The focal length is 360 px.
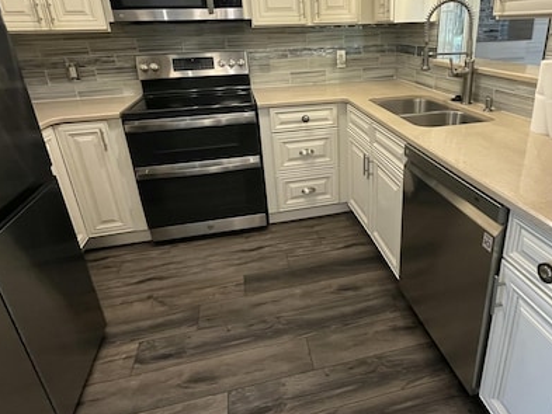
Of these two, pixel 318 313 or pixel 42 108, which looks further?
pixel 42 108

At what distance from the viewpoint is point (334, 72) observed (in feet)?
9.43

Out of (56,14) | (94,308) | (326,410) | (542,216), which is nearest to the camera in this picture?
(542,216)

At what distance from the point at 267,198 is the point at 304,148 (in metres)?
0.46

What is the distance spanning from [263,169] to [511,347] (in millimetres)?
1844

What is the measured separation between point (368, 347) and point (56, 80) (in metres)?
2.70

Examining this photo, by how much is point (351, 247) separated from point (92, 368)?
150cm

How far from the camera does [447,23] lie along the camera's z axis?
2101mm

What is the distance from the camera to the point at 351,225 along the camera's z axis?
2.69 m

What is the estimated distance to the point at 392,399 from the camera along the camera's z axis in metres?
1.48

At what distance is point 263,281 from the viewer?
2234 millimetres

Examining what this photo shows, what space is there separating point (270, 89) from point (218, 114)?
675 mm

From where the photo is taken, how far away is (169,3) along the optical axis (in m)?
2.23

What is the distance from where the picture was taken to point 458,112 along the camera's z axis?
72.5 inches

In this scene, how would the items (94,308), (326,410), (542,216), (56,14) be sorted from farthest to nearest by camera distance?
1. (56,14)
2. (94,308)
3. (326,410)
4. (542,216)

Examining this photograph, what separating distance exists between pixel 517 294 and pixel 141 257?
225cm

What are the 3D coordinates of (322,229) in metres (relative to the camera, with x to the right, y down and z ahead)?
(0.36, 0.15, 2.68)

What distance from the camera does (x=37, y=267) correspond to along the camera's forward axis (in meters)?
1.45

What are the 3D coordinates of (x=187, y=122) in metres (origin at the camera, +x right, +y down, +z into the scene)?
(-0.52, -0.54, 2.33)

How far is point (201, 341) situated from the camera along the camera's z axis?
1.90 metres

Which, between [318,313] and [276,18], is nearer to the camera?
[318,313]

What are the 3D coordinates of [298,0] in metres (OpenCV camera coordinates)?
(0.17, -1.43, 2.38)

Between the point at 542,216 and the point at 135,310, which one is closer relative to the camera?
the point at 542,216
